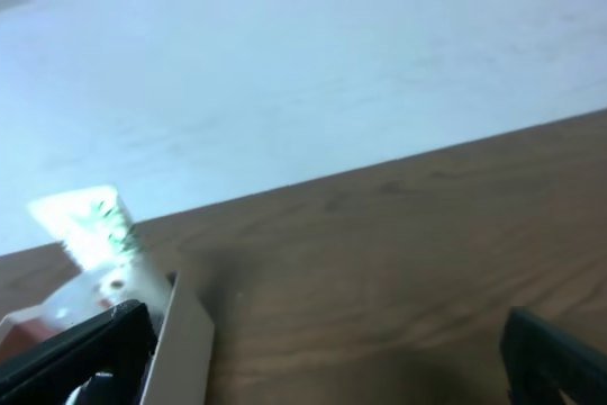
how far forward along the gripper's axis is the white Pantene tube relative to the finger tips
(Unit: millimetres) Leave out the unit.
170
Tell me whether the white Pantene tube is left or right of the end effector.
left
